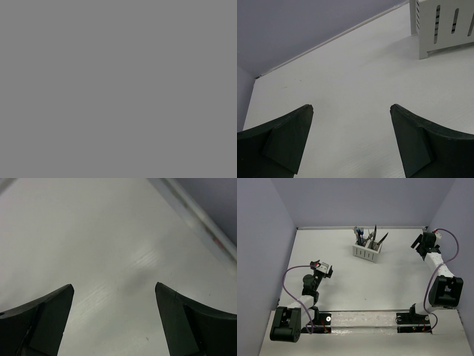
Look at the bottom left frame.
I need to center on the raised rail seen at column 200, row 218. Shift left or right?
From what I can see, right.

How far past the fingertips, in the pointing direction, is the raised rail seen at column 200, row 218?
Roughly 17.9 cm.

